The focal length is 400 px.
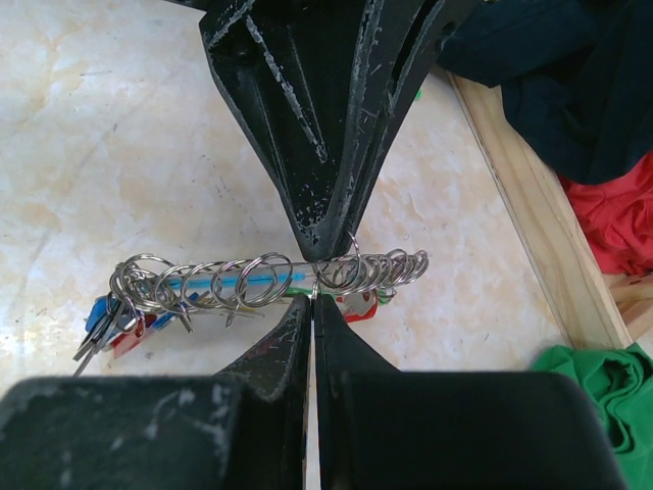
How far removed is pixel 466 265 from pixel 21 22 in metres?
0.380

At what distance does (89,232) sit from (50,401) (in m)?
0.245

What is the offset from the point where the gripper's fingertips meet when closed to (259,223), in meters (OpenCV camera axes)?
(-0.045, -0.039, 0.142)

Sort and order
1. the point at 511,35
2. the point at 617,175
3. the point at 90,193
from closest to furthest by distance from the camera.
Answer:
the point at 90,193 < the point at 617,175 < the point at 511,35

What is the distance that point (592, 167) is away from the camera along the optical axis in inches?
13.14

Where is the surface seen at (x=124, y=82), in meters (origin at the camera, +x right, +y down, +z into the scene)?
(-0.140, -0.116, 0.276)

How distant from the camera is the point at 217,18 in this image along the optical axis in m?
0.121

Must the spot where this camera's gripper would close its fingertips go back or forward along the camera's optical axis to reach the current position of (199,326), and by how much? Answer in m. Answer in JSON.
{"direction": "forward", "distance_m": 0.107}

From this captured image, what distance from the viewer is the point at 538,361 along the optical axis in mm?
359

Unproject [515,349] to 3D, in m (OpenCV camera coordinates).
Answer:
(0.174, 0.093, 0.365)

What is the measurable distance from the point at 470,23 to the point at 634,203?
23.5 centimetres

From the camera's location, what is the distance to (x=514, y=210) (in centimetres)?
40.2

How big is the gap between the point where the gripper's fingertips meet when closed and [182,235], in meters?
0.152

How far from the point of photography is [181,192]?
27.3 centimetres

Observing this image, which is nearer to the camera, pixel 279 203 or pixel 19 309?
pixel 19 309

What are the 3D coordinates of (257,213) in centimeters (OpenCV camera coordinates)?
(-5.0, -2.5, 29.2)

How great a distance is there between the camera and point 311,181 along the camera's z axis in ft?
0.432

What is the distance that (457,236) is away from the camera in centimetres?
37.0

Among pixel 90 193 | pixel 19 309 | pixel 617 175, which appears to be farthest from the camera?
pixel 617 175

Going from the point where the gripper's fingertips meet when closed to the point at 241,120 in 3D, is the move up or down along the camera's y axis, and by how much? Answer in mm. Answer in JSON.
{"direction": "up", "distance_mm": 63}

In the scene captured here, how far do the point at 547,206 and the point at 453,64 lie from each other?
0.526 ft

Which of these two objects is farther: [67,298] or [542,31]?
[542,31]

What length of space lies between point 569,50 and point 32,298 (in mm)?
475

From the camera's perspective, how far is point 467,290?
0.359 m

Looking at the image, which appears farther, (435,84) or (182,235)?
(435,84)

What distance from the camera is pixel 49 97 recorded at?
0.829ft

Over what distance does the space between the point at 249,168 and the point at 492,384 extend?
0.929 feet
